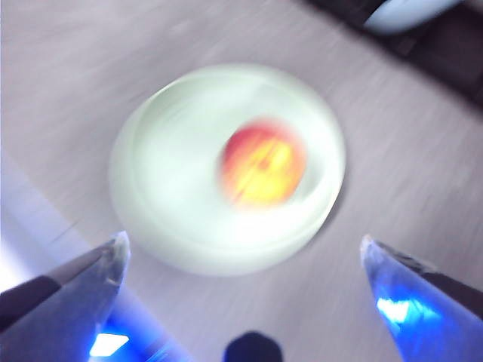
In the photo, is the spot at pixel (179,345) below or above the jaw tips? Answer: Below
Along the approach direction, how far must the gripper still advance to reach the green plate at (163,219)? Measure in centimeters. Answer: 16.5 centimeters
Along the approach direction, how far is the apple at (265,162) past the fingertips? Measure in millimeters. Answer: 132 millimeters
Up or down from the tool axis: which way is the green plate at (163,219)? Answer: Down
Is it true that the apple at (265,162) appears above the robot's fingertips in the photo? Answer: Yes
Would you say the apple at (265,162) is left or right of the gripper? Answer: Right
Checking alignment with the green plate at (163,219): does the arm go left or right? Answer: Left
